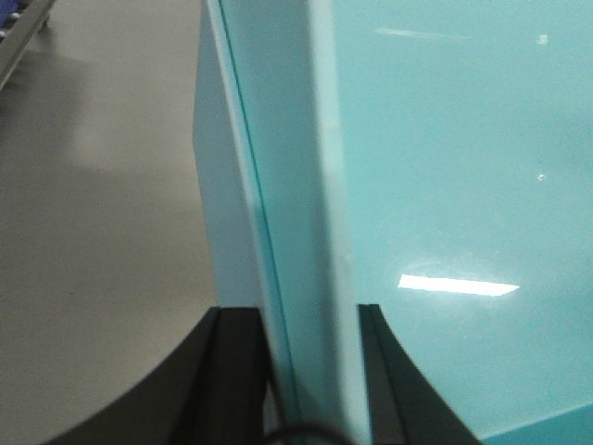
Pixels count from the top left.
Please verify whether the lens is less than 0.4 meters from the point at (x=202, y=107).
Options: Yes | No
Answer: Yes
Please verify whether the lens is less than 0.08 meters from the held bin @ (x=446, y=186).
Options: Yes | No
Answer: No
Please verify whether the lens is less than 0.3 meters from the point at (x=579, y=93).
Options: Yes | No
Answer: Yes
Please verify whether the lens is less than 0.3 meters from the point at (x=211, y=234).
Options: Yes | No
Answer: Yes
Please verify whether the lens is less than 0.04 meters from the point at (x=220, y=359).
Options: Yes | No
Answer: No
